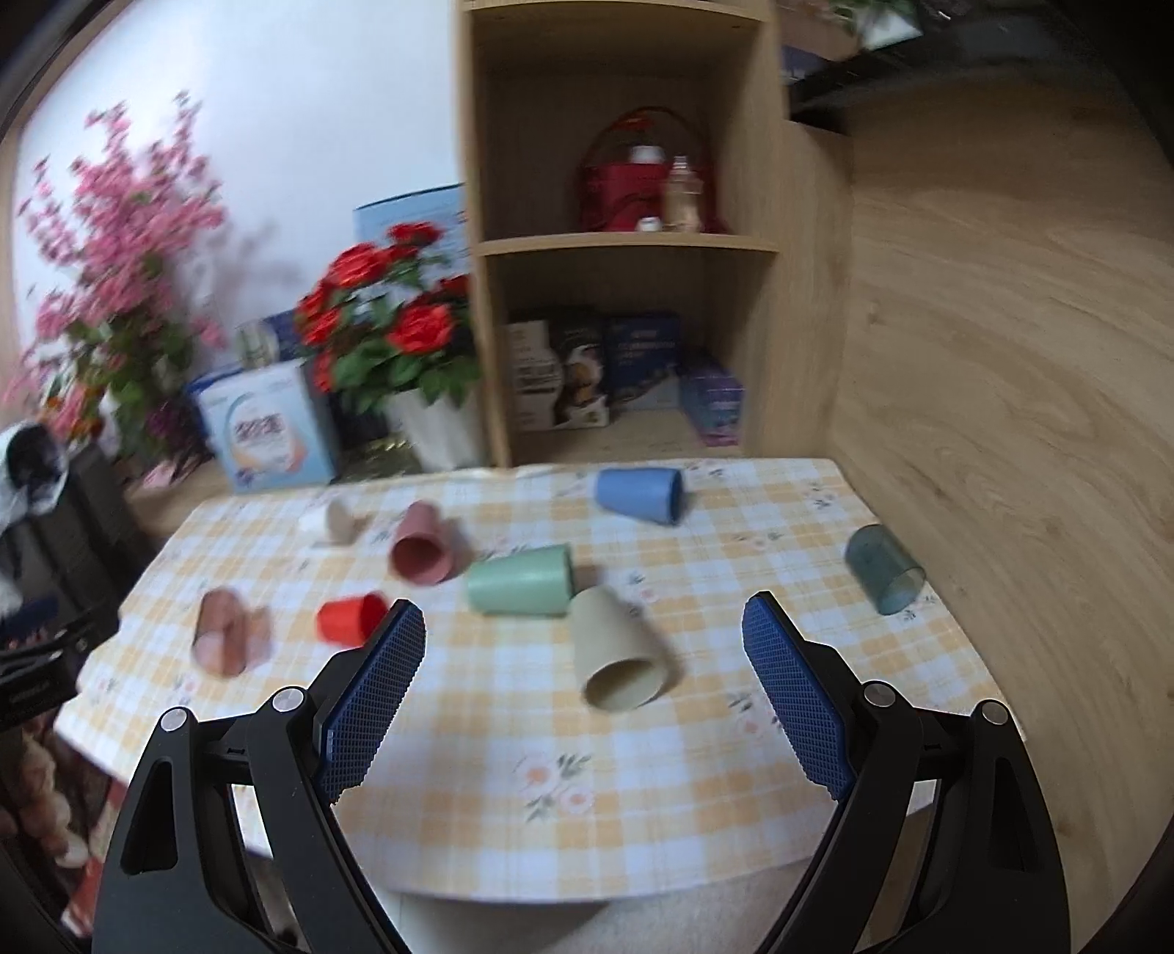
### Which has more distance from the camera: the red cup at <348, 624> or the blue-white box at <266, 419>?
That's the blue-white box.

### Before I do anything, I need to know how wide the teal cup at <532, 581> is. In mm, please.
Just about 64 mm.

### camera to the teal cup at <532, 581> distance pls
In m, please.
0.429 m.

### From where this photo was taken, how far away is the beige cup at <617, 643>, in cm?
About 34.6 cm from the camera.

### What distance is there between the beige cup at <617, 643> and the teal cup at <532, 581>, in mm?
The distance is about 118 mm.

